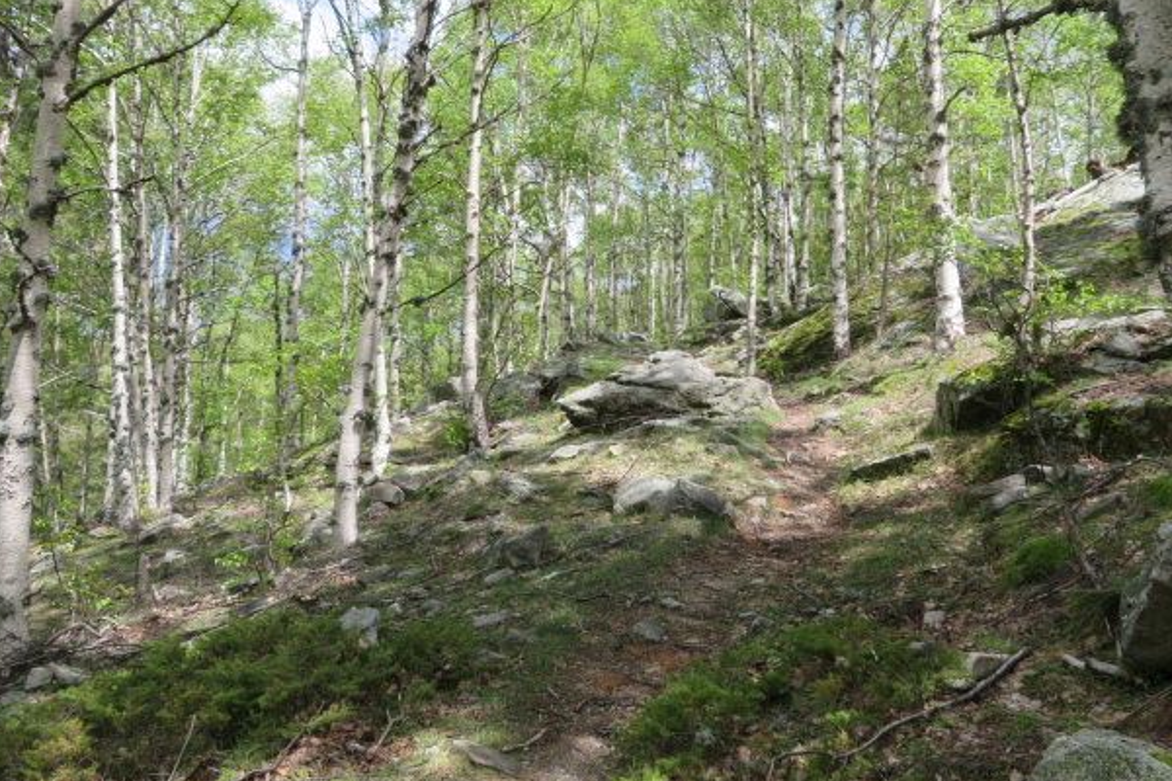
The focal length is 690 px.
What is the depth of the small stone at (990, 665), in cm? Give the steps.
Opposite edges: (967, 675), (1011, 657)
Real size ≈ 24.6 cm
Size in the image = √((1011 - 967)² + (675 - 657)²) = 48 px
Depth = focal length × real size / size in the image = 690 × 24.6 / 48 = 353.6 cm
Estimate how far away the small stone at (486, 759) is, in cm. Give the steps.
Opposite edges: (452, 745), (521, 769)
Real size ≈ 37.2 cm
Size in the image = √((521 - 452)² + (769 - 745)²) = 73 px
Depth = focal length × real size / size in the image = 690 × 37.2 / 73 = 351.6 cm
